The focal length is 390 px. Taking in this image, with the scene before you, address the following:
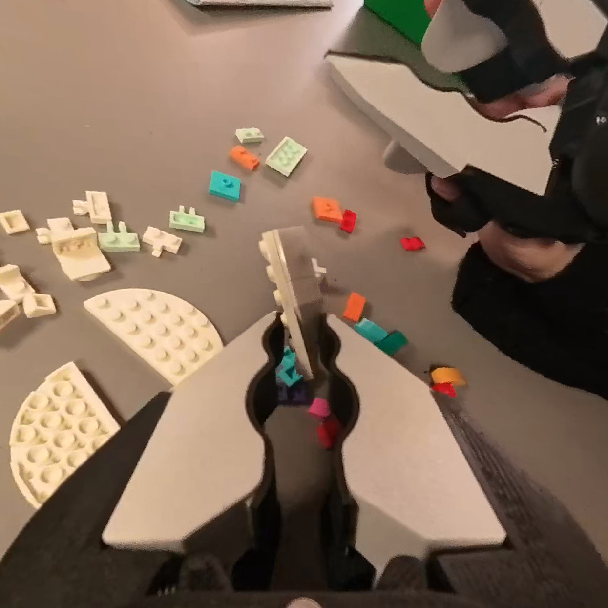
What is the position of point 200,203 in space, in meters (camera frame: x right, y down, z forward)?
(-0.054, -0.050, 0.217)

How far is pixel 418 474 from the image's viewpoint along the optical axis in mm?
71

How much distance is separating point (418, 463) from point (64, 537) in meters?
0.063

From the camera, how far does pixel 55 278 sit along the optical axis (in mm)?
163

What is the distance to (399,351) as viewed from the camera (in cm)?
21.0

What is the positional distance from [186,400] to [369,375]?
0.046 metres

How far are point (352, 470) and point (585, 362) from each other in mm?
236

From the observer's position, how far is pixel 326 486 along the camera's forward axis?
152 mm

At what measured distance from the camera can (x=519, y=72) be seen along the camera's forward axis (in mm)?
196

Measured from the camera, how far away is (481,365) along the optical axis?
0.227 m

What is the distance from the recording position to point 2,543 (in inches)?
4.24

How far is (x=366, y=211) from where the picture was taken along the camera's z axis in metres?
0.269

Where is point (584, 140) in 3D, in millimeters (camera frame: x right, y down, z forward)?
(117, -66, 173)

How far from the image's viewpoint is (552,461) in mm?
205

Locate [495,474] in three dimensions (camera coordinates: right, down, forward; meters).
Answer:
(0.037, 0.033, 0.071)

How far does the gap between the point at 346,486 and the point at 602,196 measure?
18.1 cm
